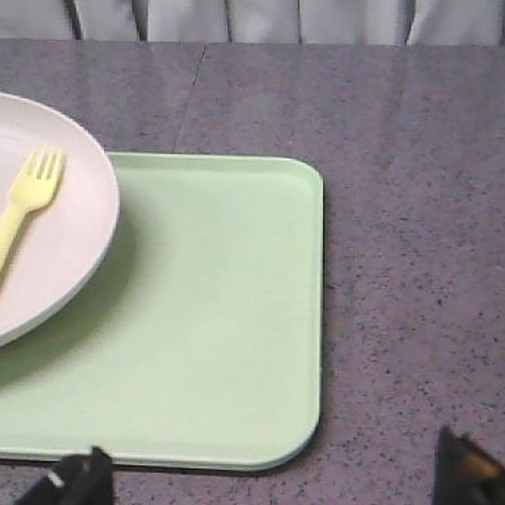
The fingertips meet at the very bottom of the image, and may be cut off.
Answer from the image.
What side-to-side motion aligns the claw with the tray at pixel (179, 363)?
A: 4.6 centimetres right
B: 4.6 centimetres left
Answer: B
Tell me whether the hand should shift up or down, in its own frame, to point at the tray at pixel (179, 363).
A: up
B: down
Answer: B
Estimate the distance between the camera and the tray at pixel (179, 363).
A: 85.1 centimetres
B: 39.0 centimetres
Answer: B
